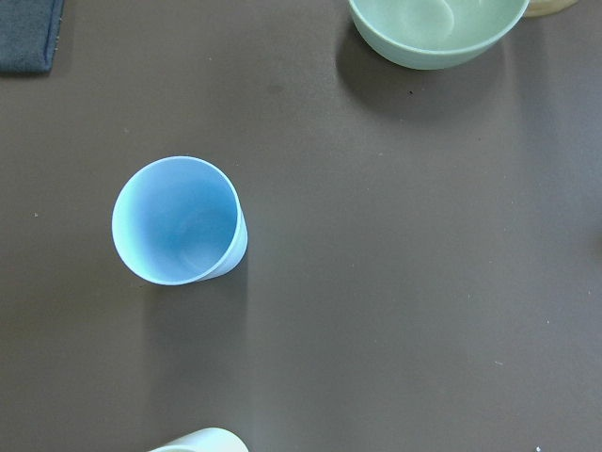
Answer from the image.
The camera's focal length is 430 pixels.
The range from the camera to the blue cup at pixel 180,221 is 32.9 cm.
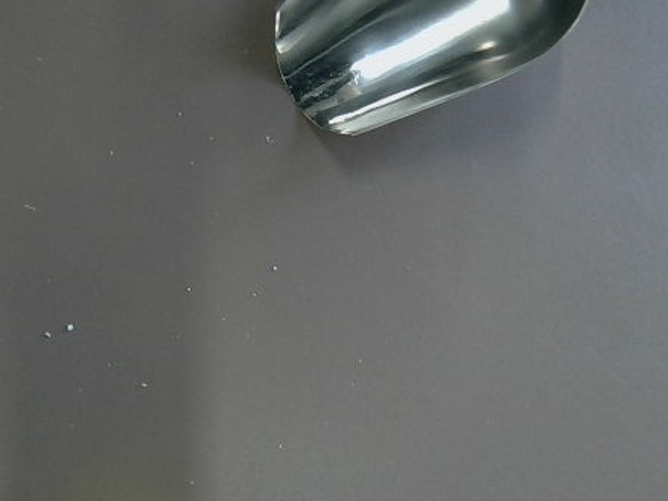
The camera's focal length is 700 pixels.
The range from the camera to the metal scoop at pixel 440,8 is 31.8 cm.
